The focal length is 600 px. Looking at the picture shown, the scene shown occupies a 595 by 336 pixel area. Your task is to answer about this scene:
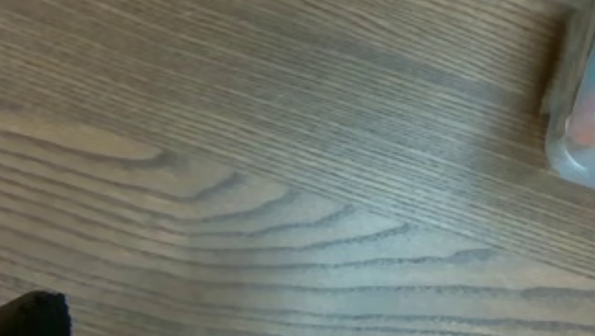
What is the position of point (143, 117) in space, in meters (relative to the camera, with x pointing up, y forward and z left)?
(0.027, 0.324, 0.080)

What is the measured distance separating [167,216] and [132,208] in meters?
0.018

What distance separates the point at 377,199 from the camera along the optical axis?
1.057 feet

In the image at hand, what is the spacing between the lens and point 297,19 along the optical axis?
340 mm

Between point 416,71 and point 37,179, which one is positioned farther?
point 416,71

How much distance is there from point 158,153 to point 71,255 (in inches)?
2.52

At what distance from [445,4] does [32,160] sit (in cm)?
24.2

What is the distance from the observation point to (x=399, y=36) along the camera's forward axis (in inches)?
13.42

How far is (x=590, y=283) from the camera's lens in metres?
0.320

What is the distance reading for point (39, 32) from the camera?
330 mm

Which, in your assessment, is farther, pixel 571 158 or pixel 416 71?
pixel 416 71

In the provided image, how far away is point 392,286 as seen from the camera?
1.032ft

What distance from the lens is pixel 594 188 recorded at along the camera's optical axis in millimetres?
328

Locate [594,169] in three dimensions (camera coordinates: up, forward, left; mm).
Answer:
(-1, 295, -151)

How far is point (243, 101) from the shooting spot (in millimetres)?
329

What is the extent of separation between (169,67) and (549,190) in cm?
22.0

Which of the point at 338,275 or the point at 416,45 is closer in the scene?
the point at 338,275

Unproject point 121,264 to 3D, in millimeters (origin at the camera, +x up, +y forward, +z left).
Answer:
(-47, 310, 85)

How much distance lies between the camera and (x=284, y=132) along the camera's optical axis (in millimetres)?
327

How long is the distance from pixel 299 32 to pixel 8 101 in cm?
15.6
